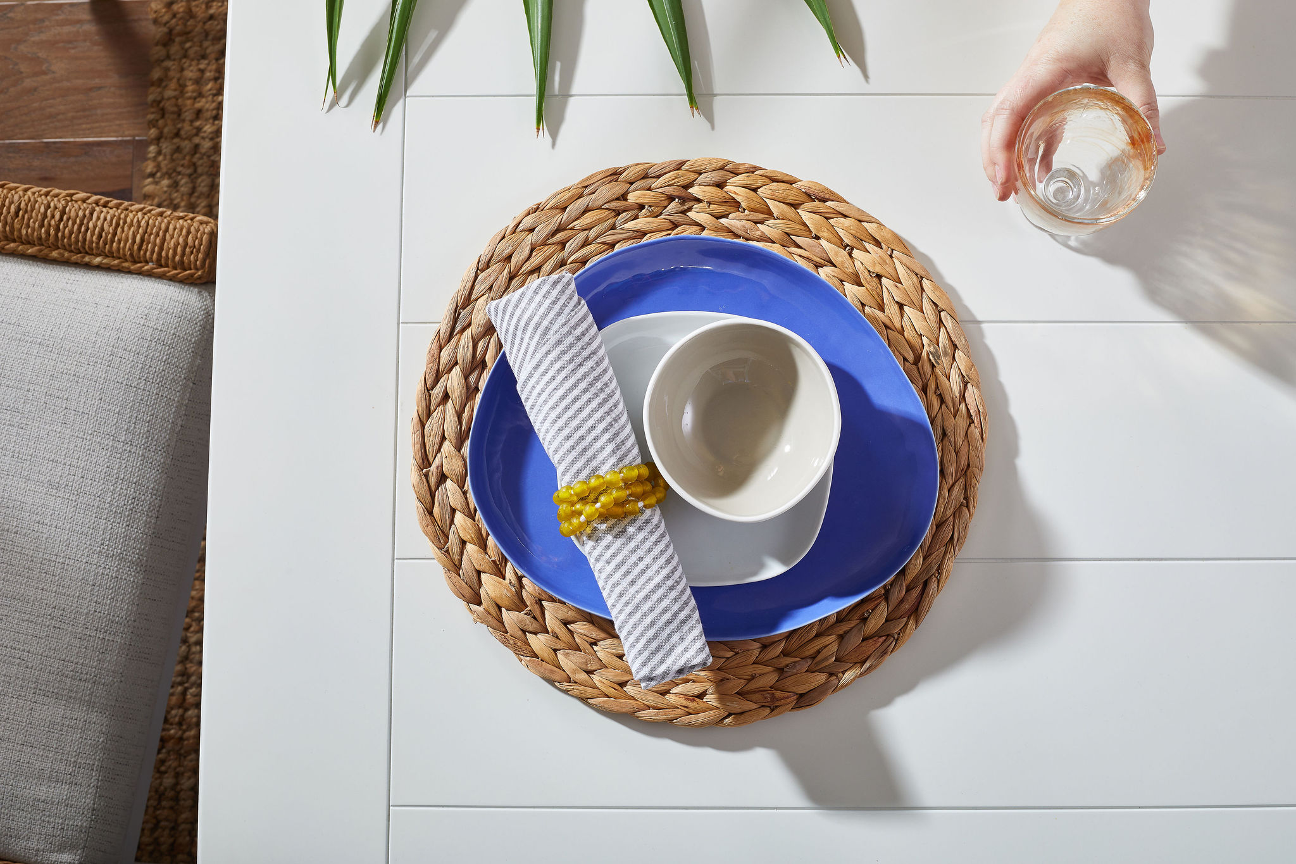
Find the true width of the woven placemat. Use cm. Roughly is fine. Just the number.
37

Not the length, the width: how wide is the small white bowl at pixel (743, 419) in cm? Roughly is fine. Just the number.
12

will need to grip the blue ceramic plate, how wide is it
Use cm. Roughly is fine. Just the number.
29

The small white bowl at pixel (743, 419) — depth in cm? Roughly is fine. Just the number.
58

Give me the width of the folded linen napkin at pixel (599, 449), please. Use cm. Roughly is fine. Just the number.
5

